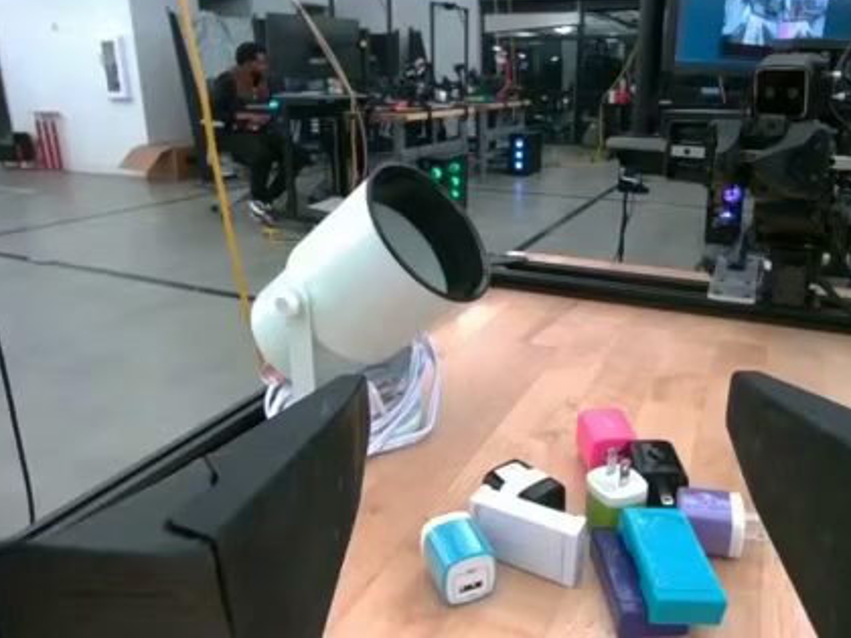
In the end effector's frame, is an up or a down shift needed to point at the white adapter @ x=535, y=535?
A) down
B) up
A) down
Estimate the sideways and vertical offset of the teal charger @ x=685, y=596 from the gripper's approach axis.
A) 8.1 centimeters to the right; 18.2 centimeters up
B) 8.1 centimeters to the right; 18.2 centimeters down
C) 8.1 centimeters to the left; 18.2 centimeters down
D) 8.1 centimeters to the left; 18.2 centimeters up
B) 8.1 centimeters to the right; 18.2 centimeters down
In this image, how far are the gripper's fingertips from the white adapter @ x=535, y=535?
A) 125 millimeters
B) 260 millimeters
B) 260 millimeters
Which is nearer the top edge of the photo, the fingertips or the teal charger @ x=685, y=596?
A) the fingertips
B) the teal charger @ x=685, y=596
A) the fingertips
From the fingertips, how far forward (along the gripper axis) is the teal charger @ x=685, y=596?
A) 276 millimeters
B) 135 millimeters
B) 135 millimeters
